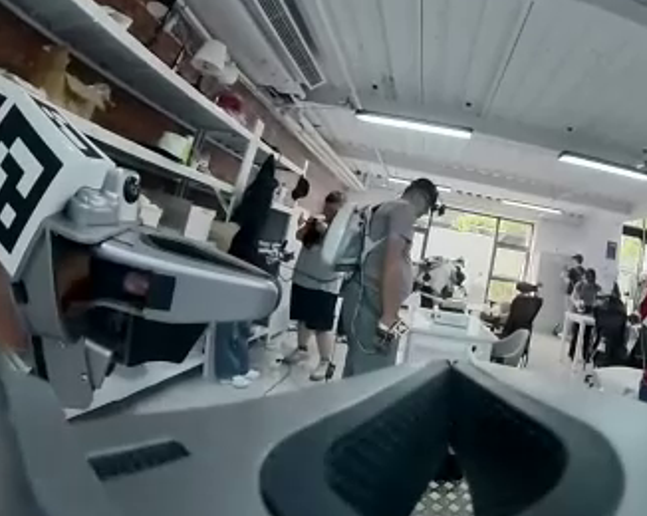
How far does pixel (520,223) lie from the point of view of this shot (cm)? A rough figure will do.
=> approx. 395 centimeters
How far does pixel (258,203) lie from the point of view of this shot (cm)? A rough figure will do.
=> approx. 223 centimeters
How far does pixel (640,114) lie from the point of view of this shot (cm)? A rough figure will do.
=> approx. 137 centimeters
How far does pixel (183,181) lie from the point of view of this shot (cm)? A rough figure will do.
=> approx. 255 centimeters
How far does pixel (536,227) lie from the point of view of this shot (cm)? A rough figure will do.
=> approx. 386 centimeters
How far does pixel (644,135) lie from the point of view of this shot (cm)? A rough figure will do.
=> approx. 158 centimeters
